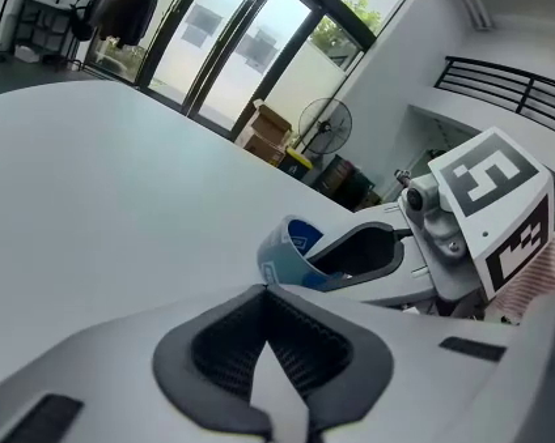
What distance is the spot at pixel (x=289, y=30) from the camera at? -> about 194.6 centimeters
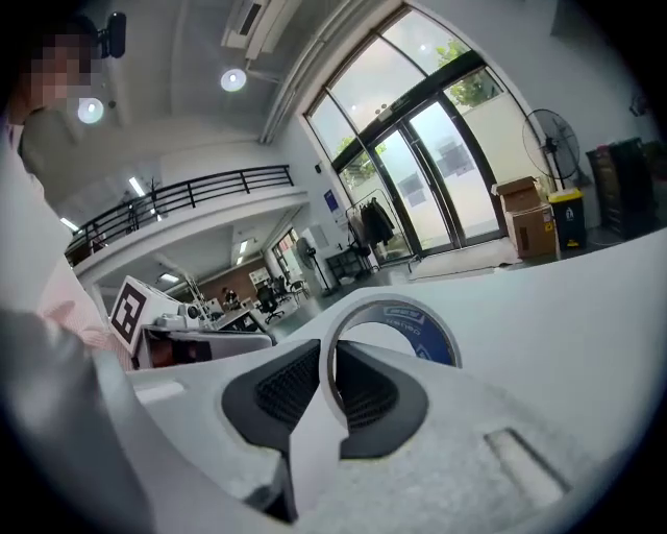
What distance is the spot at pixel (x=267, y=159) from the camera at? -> about 380.3 centimeters
